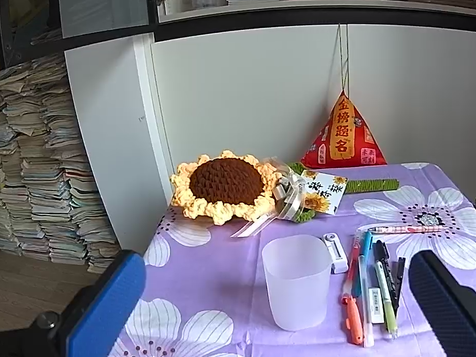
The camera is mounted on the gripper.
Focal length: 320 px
Prompt: Splitting the image with a vertical line between the crocheted sunflower and the small sunflower card at column 326, row 193, is the crocheted sunflower in the right or left part?
Response: Left.

Prompt: Does the small sunflower card at column 326, row 193 sit sideways between the crocheted sunflower and the image's right edge?
Response: Yes.

Prompt: When adding a border on one side to centre the red triangular pouch, which side is left without a border, right or left?
Response: Left.

Prompt: If a radar at the camera scanned the scene, which of the small sunflower card at column 326, row 193 or the frosted plastic cup would give the longer echo delay?
Response: The small sunflower card.

Prompt: If someone wrongly assumed the frosted plastic cup and the small sunflower card at column 326, row 193 were equally far from the camera, would they overestimate or underestimate how big the small sunflower card at column 326, row 193 is compared with the frosted plastic cup?
Response: Underestimate.

